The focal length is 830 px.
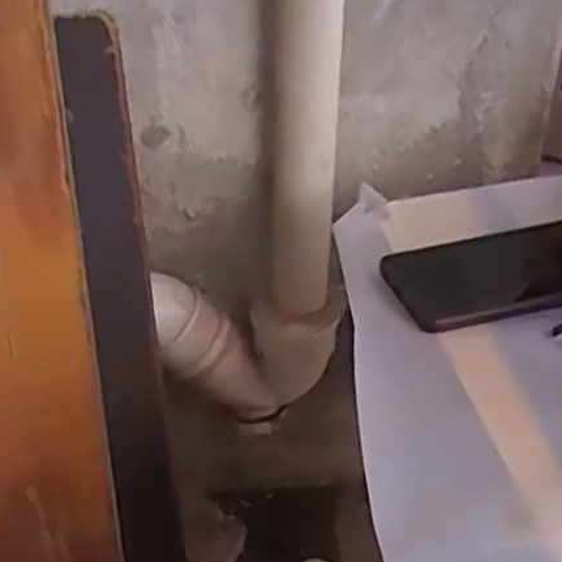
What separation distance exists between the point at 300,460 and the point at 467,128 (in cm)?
42.8

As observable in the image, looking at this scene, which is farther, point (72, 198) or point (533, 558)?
point (72, 198)

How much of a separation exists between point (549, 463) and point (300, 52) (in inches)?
13.59

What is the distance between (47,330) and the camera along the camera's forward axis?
0.656 meters

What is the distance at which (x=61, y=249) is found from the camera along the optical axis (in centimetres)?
61.6

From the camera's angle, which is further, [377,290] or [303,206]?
[303,206]

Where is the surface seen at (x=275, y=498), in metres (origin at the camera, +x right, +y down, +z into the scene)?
(-0.007, 0.261, 0.985)

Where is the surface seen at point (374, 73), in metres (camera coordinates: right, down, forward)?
(0.074, -0.165, 0.677)

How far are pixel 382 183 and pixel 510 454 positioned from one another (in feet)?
1.176

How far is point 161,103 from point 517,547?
1.482ft

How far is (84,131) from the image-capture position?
28.45 inches

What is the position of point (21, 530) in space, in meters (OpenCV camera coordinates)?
(-0.232, 0.223, 0.718)

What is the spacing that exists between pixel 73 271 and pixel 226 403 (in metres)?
0.227

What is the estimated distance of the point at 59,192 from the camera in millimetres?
587

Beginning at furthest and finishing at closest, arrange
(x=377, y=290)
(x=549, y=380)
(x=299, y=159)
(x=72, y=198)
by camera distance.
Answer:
(x=299, y=159) > (x=72, y=198) > (x=377, y=290) > (x=549, y=380)

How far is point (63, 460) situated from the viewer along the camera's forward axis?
0.704 meters

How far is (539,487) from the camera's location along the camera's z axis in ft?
1.332

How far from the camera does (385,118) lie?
70.3cm

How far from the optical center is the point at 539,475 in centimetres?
41.4

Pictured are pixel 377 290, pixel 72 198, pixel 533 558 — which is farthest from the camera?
pixel 72 198

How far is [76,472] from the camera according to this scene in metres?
0.708

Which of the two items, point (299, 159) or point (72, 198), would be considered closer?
point (72, 198)

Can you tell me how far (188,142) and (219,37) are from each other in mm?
93
